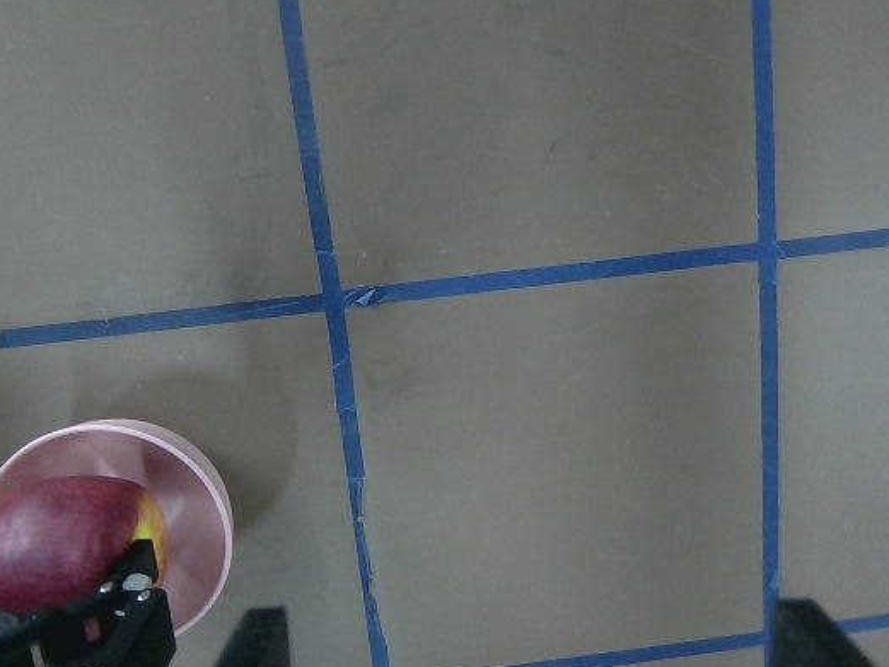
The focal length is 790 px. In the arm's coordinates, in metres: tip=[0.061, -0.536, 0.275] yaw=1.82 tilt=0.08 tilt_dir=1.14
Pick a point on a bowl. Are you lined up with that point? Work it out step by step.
Bowl: at (198, 497)
Spot straight below the gripper: (460, 366)
Offset right in the picture ≈ -0.142 m
Offset up in the picture ≈ -0.063 m
Picture right, in the arm's axes = (cos(yaw), sin(yaw)) = (cos(1.82), sin(1.82)) = (-0.247, 0.969)
Picture up, in the arm's axes = (-sin(yaw), cos(yaw)) = (-0.969, -0.247)
Move = offset right * picture right + offset up * picture up = -0.142 * (-0.247, 0.969) + (-0.063) * (-0.969, -0.247) = (0.096, -0.122) m
Goal = tip + move = (0.061, -0.536) + (0.096, -0.122) = (0.157, -0.658) m
Length of the move = sqrt(0.096^2 + (-0.122)^2) = 0.155 m
Lined up (within 0.02 m)? 0.155 >= 0.02, so no
